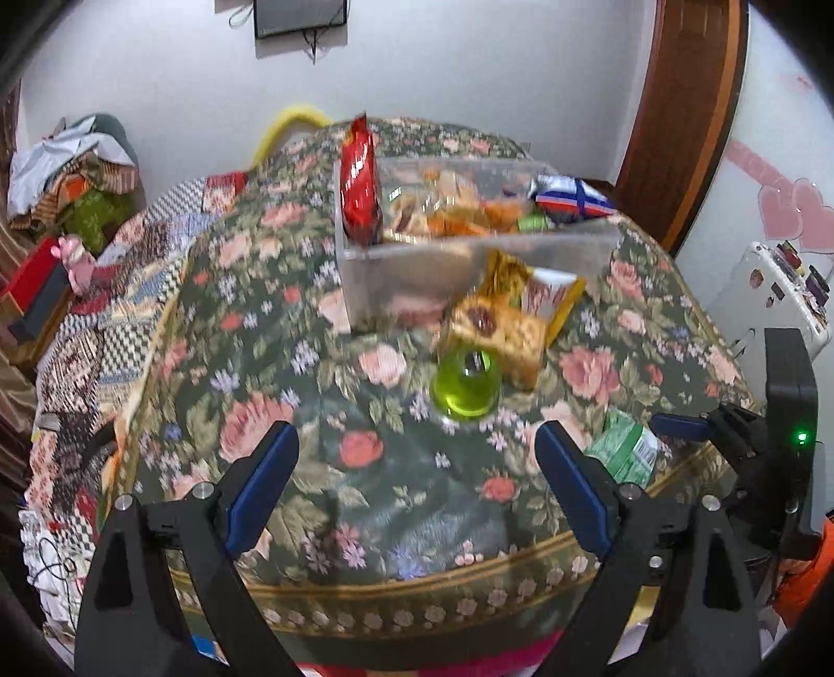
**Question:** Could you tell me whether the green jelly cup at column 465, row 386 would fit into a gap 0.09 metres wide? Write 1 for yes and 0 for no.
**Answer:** 1

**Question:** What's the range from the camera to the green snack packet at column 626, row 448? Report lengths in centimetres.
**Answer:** 16.8 centimetres

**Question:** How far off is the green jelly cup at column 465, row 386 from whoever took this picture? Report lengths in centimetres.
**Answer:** 20.1 centimetres

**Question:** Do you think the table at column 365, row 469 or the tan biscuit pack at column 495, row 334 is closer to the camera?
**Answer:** The table

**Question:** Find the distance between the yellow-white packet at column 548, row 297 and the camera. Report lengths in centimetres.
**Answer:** 23.7 centimetres

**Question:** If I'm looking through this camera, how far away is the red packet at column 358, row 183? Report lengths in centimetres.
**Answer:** 20.5 centimetres

